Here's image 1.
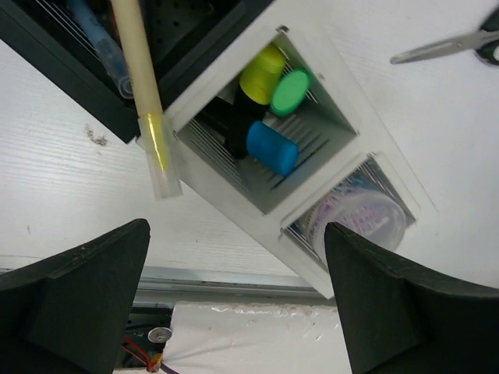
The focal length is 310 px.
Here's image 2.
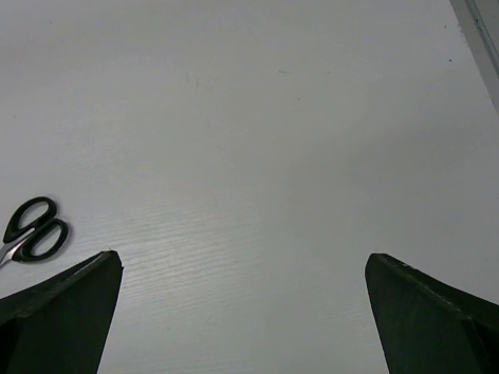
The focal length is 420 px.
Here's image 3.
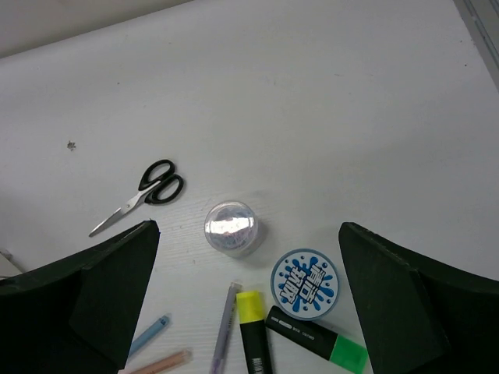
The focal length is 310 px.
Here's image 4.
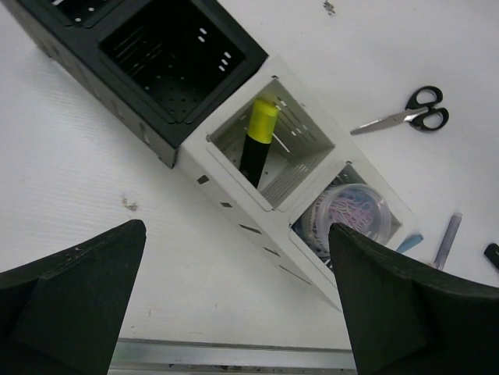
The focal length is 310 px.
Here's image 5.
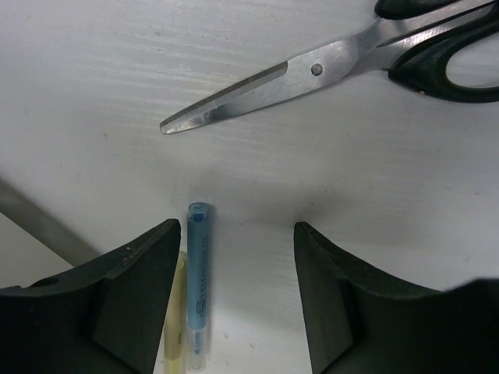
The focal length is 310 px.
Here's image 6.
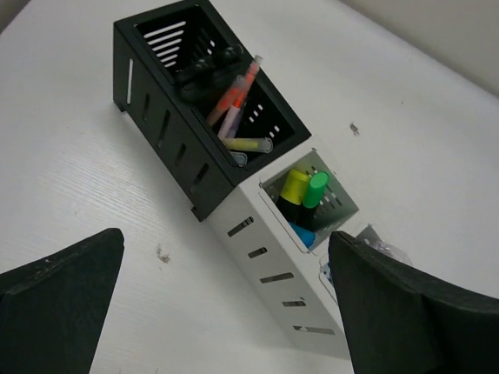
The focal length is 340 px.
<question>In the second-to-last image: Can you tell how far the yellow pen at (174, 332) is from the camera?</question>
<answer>approximately 18.6 cm</answer>
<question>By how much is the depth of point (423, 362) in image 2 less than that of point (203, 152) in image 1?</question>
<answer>8.0 cm</answer>
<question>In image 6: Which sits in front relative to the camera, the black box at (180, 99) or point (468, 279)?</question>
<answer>the black box at (180, 99)</answer>
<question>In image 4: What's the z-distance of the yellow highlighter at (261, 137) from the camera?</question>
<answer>approximately 27.4 cm</answer>
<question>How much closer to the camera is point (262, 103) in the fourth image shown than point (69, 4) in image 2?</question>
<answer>24.7 cm</answer>
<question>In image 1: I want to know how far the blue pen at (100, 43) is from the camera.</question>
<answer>approximately 15.4 cm</answer>
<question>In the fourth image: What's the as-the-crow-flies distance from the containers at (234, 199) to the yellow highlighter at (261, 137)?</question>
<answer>approximately 7.7 cm</answer>
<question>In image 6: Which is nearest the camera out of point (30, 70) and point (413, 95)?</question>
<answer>point (30, 70)</answer>
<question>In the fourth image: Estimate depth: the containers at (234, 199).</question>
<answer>approximately 22.5 cm</answer>
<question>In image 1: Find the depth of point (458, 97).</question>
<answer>approximately 33.1 cm</answer>
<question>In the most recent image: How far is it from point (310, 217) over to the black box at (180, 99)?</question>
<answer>approximately 17.3 cm</answer>
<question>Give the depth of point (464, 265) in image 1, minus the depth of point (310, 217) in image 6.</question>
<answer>11.8 cm</answer>
